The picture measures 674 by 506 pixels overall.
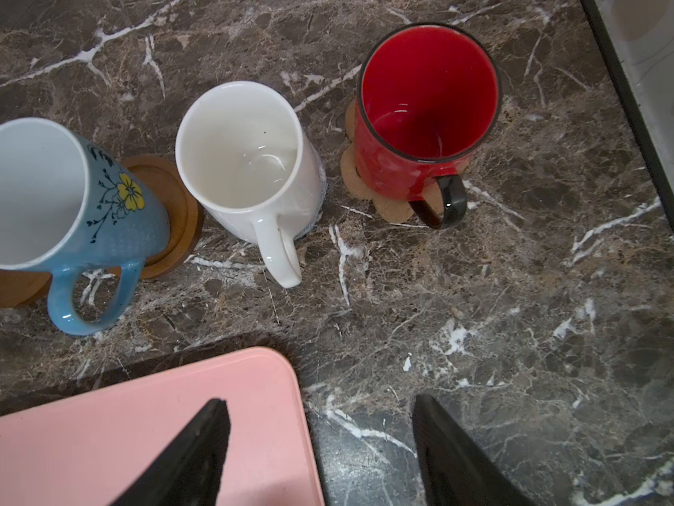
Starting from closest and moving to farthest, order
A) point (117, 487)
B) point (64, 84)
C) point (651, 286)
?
point (117, 487) → point (651, 286) → point (64, 84)

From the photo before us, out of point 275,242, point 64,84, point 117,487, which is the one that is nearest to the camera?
point 275,242

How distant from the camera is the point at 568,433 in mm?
244

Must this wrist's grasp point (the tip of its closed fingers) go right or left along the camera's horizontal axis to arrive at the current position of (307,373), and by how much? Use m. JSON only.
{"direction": "left", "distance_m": 0.020}

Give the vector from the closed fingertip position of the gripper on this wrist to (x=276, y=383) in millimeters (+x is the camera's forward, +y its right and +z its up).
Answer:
(148, -46, -55)

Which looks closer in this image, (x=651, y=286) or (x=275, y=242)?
(x=275, y=242)

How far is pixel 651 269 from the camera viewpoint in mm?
260

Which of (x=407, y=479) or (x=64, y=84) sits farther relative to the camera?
(x=64, y=84)

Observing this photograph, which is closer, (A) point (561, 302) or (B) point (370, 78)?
(B) point (370, 78)

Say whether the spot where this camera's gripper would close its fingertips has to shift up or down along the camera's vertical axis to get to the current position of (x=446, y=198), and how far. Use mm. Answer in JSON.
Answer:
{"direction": "up", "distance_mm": 81}

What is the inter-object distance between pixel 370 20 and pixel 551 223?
25.3cm

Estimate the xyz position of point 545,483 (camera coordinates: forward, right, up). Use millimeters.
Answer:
(239, 167, -174)

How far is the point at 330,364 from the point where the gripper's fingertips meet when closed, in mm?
159

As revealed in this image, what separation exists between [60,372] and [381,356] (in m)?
0.291

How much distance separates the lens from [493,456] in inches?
9.50

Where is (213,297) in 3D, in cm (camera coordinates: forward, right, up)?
(25.4, -11.4, -3.8)

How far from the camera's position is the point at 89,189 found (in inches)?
5.90

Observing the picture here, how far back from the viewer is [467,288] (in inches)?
10.12

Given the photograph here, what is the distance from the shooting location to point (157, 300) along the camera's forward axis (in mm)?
254

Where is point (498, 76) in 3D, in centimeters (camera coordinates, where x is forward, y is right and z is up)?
(17.9, 9.9, 10.2)

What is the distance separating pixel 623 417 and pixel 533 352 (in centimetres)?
8.2

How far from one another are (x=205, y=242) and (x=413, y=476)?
10.27 inches

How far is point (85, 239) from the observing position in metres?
0.155

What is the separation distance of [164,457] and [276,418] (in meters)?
0.195

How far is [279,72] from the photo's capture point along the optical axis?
281 millimetres

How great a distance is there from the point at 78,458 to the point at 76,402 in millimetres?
44

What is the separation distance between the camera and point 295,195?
18.3 cm
